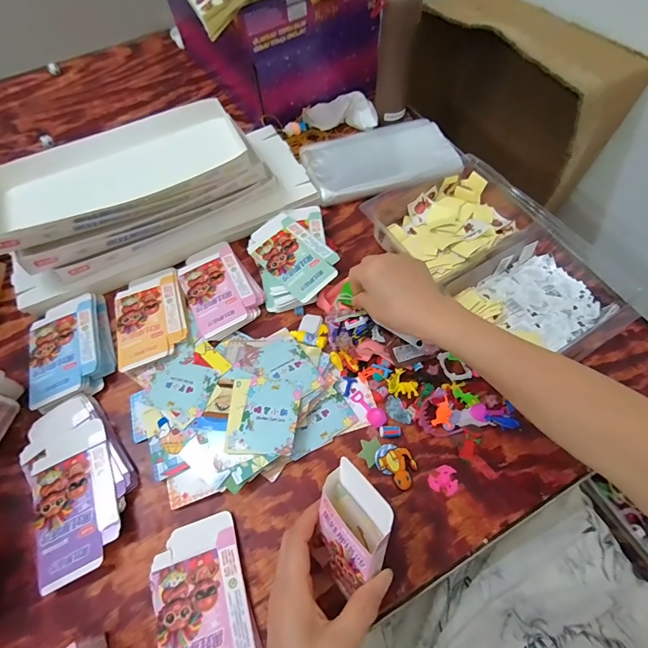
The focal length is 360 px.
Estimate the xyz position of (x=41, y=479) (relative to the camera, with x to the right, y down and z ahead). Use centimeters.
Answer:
(-30.9, 17.0, 39.8)

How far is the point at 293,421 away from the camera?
0.41m

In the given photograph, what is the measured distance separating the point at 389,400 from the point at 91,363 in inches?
14.39

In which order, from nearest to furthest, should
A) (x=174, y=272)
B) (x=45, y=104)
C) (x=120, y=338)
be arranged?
1. (x=120, y=338)
2. (x=174, y=272)
3. (x=45, y=104)

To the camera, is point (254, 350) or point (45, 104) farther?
point (45, 104)

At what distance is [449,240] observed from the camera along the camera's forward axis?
50.4 cm

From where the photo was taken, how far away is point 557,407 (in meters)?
0.31

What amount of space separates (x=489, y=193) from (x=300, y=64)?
387 millimetres

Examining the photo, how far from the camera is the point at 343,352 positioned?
0.46 m

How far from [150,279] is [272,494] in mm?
349

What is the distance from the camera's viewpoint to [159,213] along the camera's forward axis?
0.49 metres

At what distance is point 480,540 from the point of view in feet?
1.20

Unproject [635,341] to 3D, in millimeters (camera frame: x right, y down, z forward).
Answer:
(395, 22, 462)

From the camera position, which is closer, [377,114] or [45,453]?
[45,453]

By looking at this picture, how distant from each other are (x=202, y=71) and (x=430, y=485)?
0.90 m

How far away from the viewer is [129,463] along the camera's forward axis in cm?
40.7

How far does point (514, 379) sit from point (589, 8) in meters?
0.85

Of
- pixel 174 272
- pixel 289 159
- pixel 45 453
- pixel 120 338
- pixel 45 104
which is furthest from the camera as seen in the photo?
pixel 45 104

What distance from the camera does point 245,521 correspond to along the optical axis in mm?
384

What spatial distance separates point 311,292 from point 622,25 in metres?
0.78

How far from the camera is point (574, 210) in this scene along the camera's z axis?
892mm

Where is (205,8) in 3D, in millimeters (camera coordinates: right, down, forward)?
(-164, -437, 503)

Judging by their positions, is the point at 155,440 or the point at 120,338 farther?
the point at 120,338
